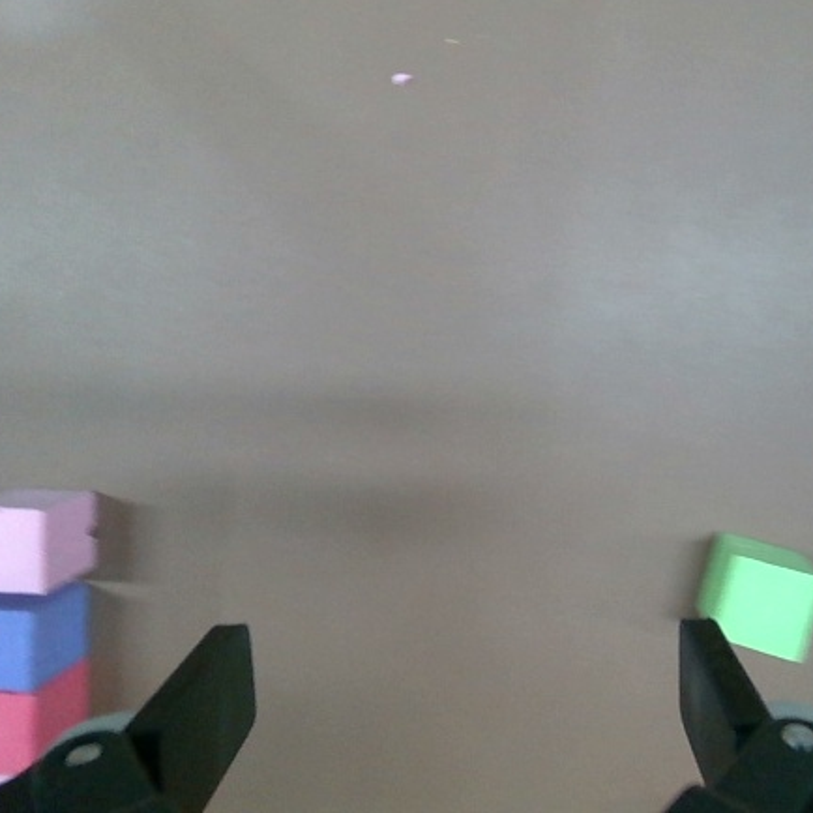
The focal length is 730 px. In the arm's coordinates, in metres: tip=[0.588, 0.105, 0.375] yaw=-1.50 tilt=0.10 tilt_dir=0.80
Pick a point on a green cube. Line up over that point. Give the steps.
Green cube: pixel (763, 589)
Spot straight below the gripper: (531, 426)
Offset right in the picture ≈ 0.156 m
Offset up in the picture ≈ -0.105 m
Picture right, in the arm's axes = (cos(yaw), sin(yaw)) = (cos(-1.50), sin(-1.50)) = (0.071, -0.997)
Picture up, in the arm's axes = (-sin(yaw), cos(yaw)) = (0.997, 0.071)
Move = offset right * picture right + offset up * picture up = 0.156 * (0.071, -0.997) + (-0.105) * (0.997, 0.071) = (-0.094, -0.163) m
Target = tip + move = (0.588, 0.105) + (-0.094, -0.163) = (0.494, -0.058) m
Distance to move = sqrt((-0.094)^2 + (-0.163)^2) = 0.188 m
Lined up before moving (within 0.02 m)? 0.188 >= 0.02, so no
